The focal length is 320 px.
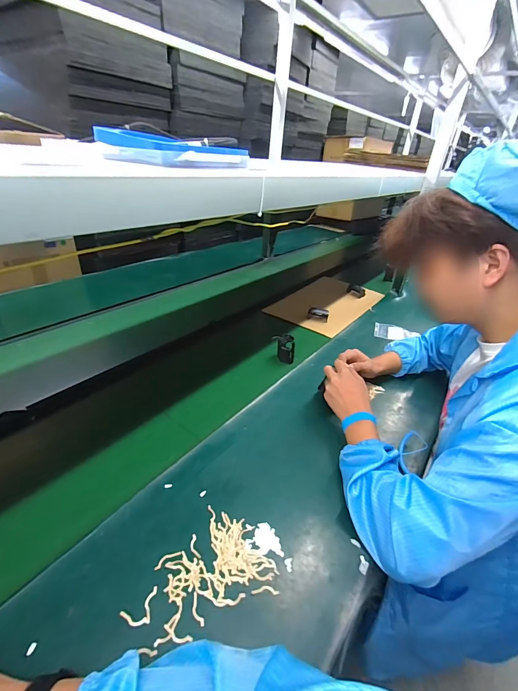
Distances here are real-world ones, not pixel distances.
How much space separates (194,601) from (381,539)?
0.886ft

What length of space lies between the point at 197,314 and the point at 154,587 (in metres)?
0.91

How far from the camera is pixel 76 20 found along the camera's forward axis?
3.328 ft

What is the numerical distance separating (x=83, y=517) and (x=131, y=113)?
1445 mm

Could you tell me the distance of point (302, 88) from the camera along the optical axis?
1.83 metres

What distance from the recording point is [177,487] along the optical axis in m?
0.53

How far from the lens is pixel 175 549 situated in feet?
1.50

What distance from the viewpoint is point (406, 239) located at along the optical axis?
544mm

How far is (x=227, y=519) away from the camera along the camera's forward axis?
503 mm

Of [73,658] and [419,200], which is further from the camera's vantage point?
[419,200]

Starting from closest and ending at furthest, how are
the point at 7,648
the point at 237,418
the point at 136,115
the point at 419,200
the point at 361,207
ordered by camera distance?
the point at 7,648 → the point at 419,200 → the point at 237,418 → the point at 136,115 → the point at 361,207

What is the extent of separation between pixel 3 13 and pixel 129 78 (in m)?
0.42

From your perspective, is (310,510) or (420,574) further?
(310,510)

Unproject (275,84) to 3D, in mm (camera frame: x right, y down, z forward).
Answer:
(70, -1076, 1332)

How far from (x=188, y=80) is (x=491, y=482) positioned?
1.72 meters

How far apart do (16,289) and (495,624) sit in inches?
61.75

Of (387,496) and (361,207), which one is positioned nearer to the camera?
(387,496)

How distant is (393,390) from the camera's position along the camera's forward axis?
0.84 meters

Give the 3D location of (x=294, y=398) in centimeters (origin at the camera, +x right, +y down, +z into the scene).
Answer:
(8.1, 12.2, 74.8)

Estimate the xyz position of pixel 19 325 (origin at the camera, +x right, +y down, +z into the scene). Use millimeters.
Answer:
(-874, -75, 1180)

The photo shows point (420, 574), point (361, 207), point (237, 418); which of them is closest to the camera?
point (420, 574)

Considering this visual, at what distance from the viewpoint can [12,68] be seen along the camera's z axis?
1.21 metres

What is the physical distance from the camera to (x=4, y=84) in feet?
4.13
